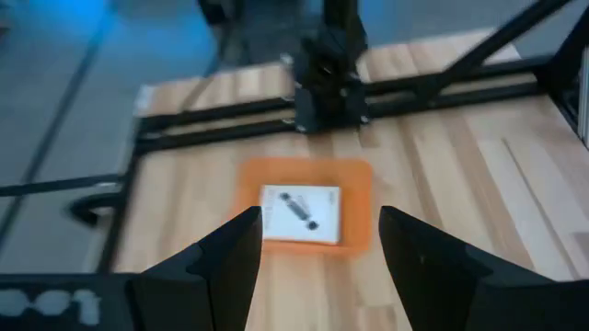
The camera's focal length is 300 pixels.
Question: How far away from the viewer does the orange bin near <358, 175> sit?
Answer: 18.3 inches

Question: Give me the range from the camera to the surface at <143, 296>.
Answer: 1.5 inches

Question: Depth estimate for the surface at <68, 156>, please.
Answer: 73.0 inches

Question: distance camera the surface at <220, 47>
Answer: 85.2 inches

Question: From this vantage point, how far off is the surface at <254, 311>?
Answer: 15.3 inches

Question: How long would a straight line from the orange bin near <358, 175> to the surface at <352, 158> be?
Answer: 1.4 inches

